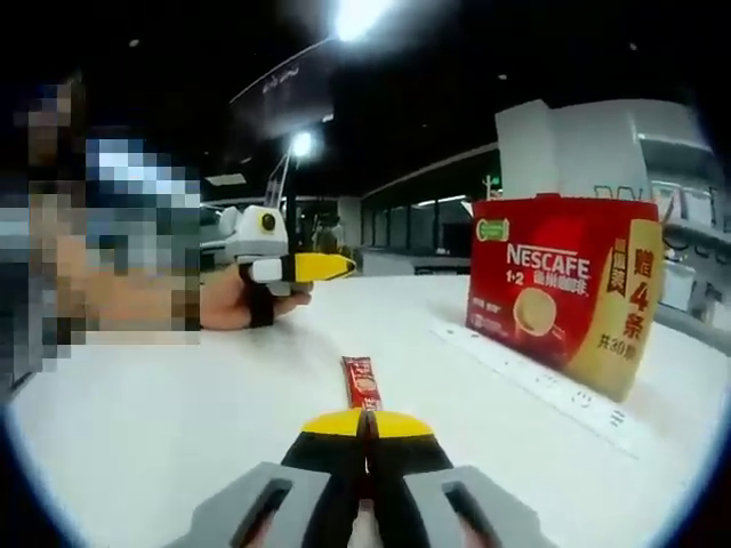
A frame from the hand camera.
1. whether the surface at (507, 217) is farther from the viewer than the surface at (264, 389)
Yes.
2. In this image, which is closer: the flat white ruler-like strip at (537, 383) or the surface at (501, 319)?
The flat white ruler-like strip at (537, 383).
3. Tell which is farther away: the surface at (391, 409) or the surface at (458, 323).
The surface at (458, 323).
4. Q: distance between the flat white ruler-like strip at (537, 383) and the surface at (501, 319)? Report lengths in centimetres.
9.9 cm.
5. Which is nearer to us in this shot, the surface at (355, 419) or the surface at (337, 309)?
The surface at (355, 419).
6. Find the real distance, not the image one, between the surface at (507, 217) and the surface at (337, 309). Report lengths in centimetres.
28.7 cm.
